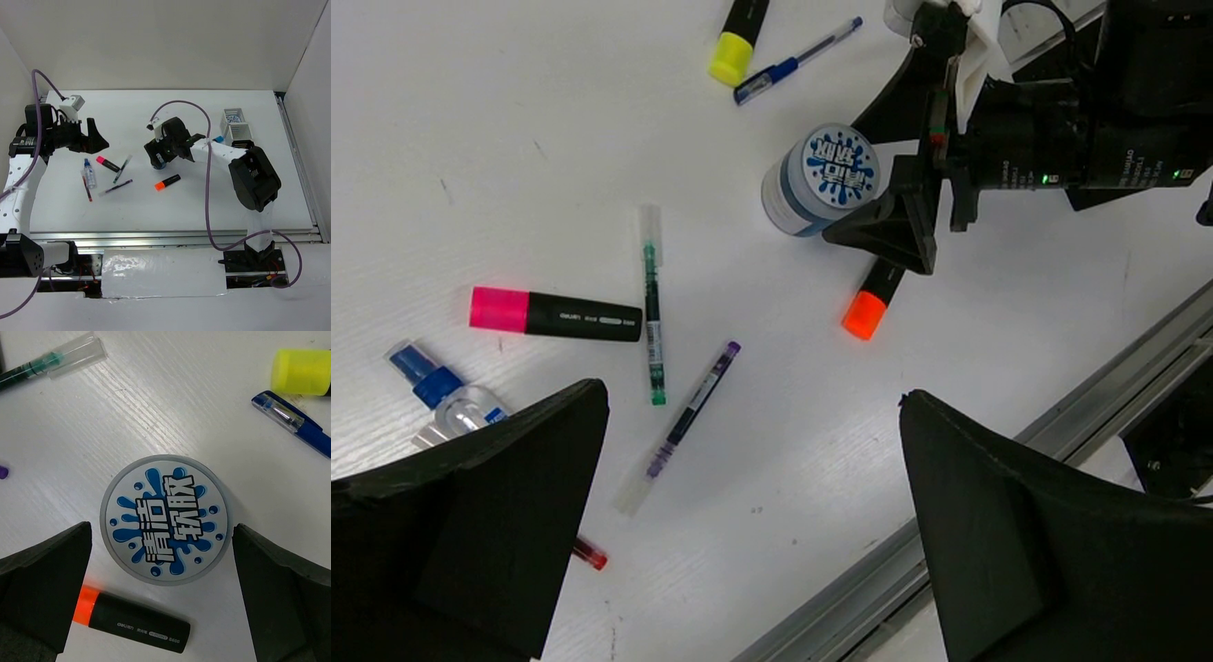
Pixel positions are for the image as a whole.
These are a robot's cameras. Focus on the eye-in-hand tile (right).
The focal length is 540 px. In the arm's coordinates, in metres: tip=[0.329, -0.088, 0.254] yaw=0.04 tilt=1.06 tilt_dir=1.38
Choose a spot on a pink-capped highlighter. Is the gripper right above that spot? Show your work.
Pink-capped highlighter: at (550, 314)
Spot straight below the gripper: (631, 402)
Gap right in the picture: about -0.055 m
Gap up in the picture: about 0.055 m
Picture right, in the arm's axes = (cos(yaw), sin(yaw)) = (cos(0.04), sin(0.04)) = (0.999, 0.040)
Picture up, in the arm's axes = (-sin(yaw), cos(yaw)) = (-0.040, 0.999)
Move = gap right * picture right + gap up * picture up = -0.055 * (0.999, 0.040) + 0.055 * (-0.040, 0.999) = (-0.057, 0.053) m
New position = tip + move = (0.329, -0.088) + (-0.057, 0.053) = (0.272, -0.035) m
Distance to move = sqrt((-0.057)^2 + 0.053^2) = 0.078 m
Lined up (within 0.02 m)? 0.078 >= 0.02, so no
